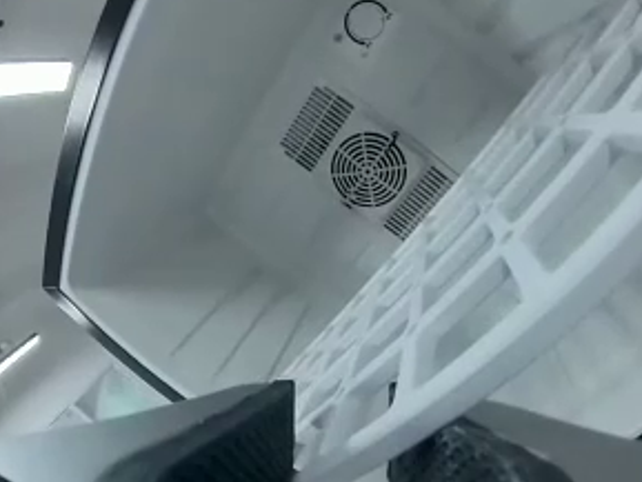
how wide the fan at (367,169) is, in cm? Looks like 8.0 cm.
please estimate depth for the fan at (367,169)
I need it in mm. Maybe 347 mm.
